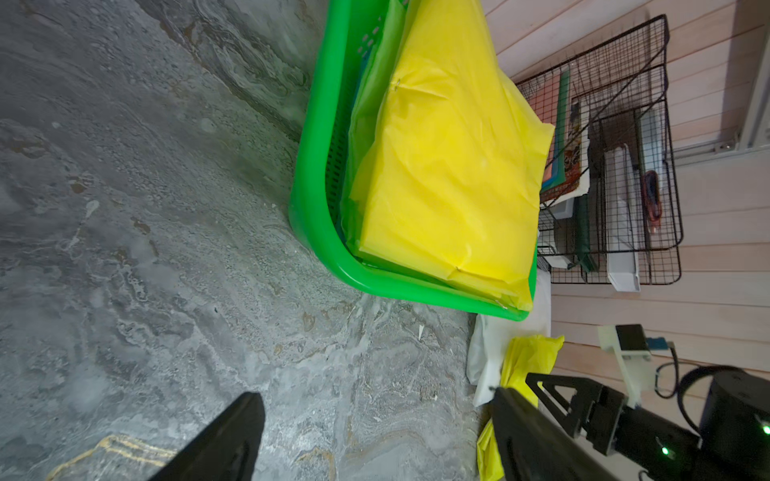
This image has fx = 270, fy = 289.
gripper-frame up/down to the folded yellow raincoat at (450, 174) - up 30 millimeters
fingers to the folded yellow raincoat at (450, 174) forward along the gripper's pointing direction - 180 millimeters
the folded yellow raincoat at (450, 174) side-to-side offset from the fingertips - right 64 millimeters
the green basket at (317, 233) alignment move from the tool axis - left 35 millimeters; up 26 millimeters
